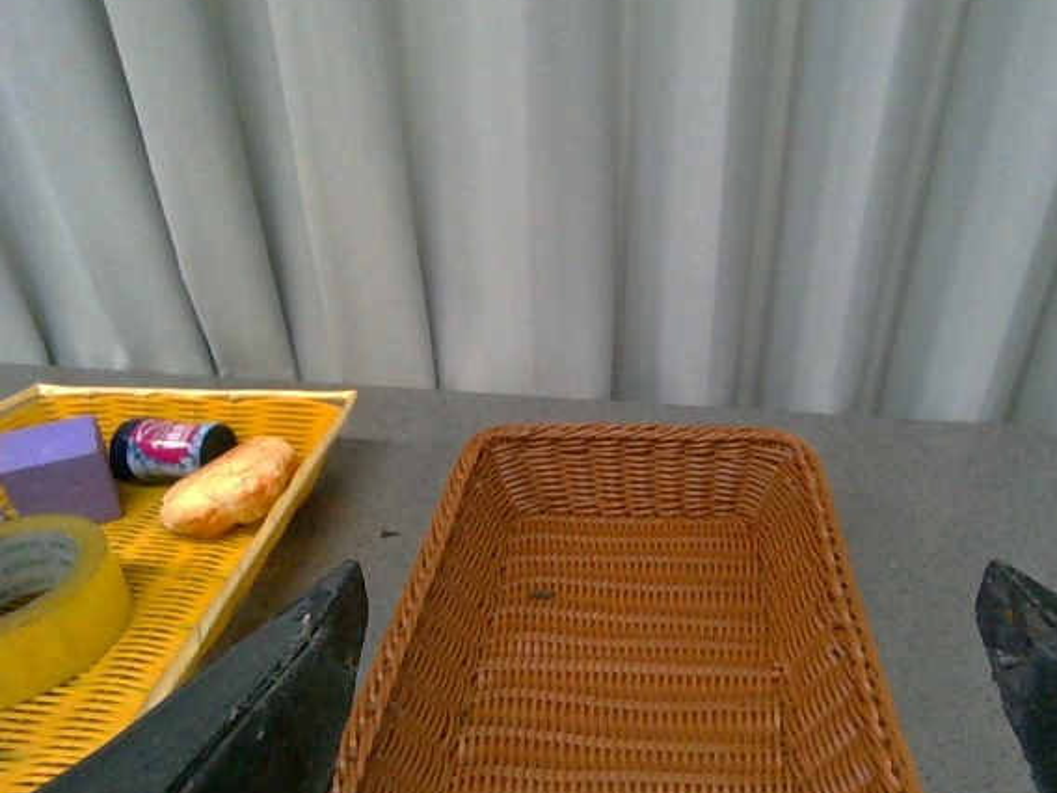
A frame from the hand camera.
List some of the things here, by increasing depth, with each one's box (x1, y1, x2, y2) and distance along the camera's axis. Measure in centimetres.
1. yellow tape roll: [0, 516, 132, 709], 41.7 cm
2. bread roll: [160, 436, 296, 538], 50.0 cm
3. purple box: [0, 415, 123, 523], 50.4 cm

